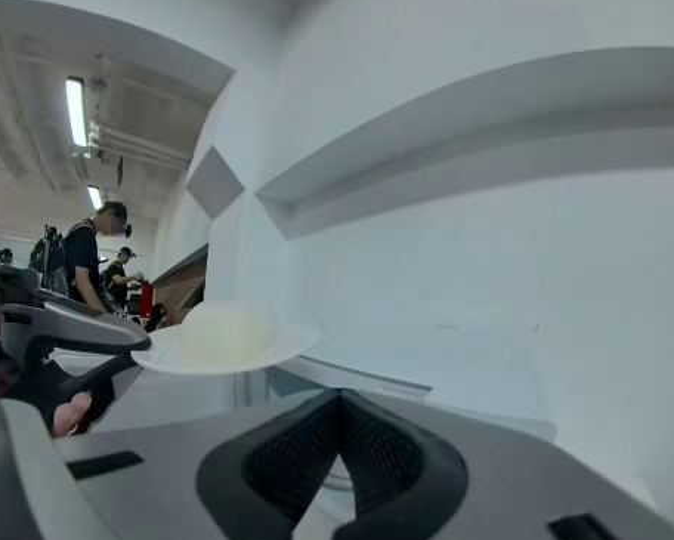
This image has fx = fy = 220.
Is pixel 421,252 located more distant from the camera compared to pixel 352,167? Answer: Nope
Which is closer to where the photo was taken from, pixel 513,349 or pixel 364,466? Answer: Pixel 364,466
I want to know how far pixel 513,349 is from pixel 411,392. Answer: 302 mm
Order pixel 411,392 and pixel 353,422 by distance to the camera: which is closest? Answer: Pixel 353,422
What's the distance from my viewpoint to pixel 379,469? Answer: 69 mm
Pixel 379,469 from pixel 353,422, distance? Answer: 23 mm
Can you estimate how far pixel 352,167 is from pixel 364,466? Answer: 672 mm
